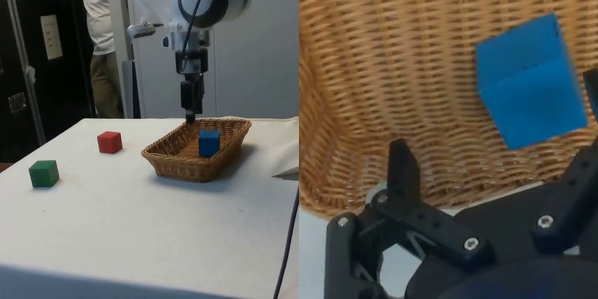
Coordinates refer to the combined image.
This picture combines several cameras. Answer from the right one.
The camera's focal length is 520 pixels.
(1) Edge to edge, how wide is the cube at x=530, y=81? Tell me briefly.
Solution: Somewhere near 5.3 cm.
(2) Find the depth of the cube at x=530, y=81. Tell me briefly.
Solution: Close to 28.8 cm.
